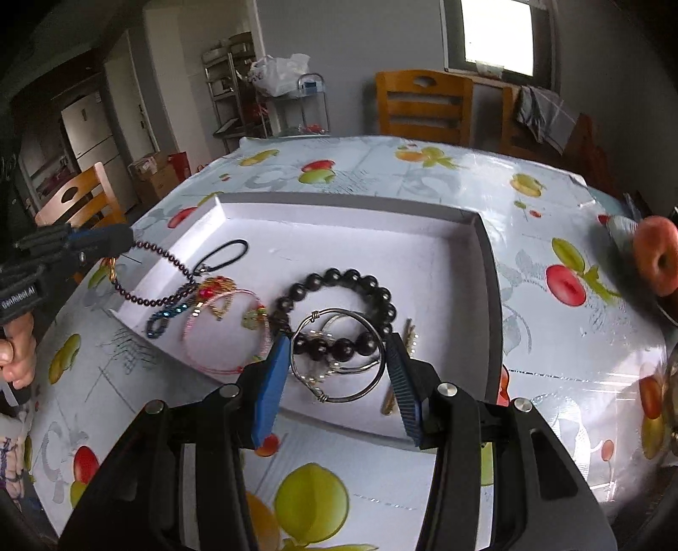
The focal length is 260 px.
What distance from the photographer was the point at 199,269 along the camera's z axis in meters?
0.241

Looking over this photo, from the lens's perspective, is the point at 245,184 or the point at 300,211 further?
the point at 245,184

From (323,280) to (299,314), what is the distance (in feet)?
0.107

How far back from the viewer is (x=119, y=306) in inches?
7.05

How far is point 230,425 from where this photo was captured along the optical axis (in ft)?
0.205

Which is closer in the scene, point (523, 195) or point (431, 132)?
point (523, 195)

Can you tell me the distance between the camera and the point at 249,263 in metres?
0.243

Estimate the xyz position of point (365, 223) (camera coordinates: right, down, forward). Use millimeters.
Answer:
(29, -53, 251)

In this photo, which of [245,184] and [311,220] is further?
[245,184]

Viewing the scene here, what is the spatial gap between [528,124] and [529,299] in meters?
0.911

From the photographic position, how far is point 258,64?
2.947 ft

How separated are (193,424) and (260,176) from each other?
0.410 meters

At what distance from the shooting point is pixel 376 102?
3.354ft

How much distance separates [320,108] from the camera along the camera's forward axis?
1081mm

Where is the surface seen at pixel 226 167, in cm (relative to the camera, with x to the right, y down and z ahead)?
(-22.4, -22.8, 47.1)

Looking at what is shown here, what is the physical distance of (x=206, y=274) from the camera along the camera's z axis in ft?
0.782

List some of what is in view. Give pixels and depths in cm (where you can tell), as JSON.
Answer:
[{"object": "black bead bracelet", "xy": [339, 305]}, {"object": "white tray", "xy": [466, 263], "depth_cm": 20.5}, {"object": "gold clip", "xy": [389, 402]}, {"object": "black hair tie", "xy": [223, 254]}, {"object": "string", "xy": [170, 259]}, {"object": "silver wire bangle", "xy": [335, 377]}]

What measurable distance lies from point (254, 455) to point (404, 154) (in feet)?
1.492
